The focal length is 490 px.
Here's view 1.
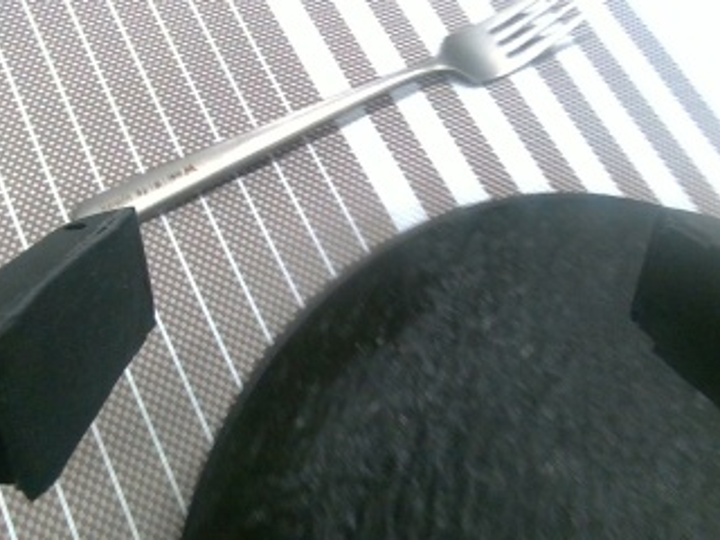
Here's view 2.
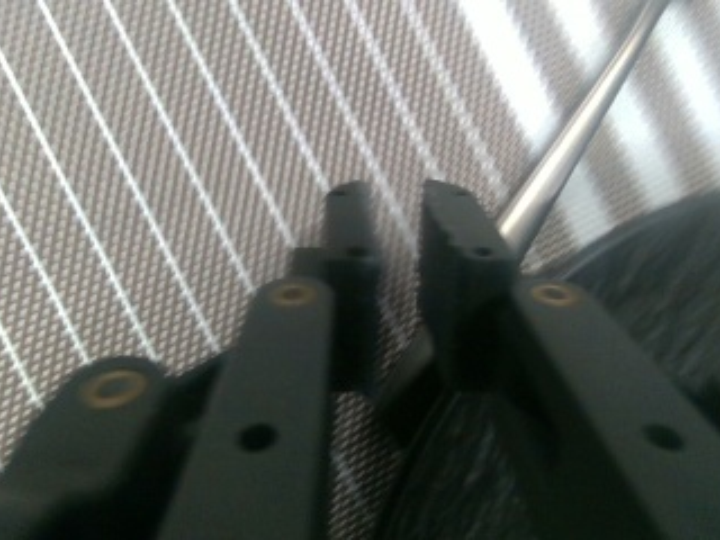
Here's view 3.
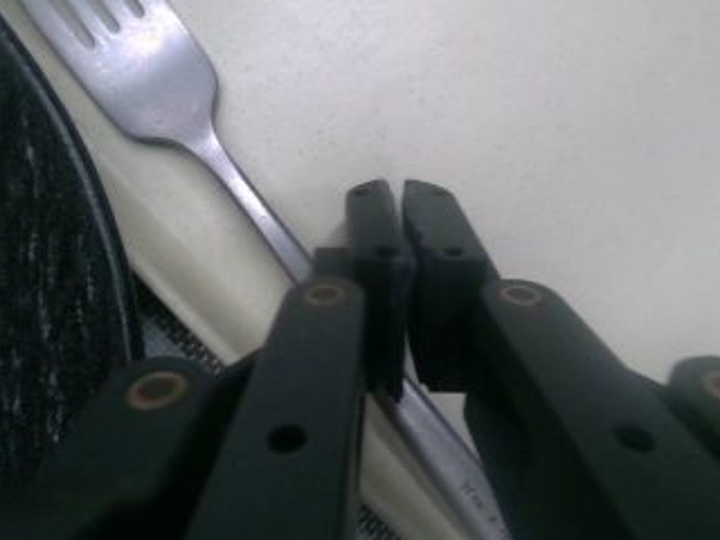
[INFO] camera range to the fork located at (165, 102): 101mm
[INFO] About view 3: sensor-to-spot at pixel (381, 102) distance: 111mm
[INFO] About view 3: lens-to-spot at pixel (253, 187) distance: 105mm
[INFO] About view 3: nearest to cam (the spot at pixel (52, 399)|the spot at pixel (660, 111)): The spot at pixel (52, 399)
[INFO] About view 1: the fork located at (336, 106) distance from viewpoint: 162mm
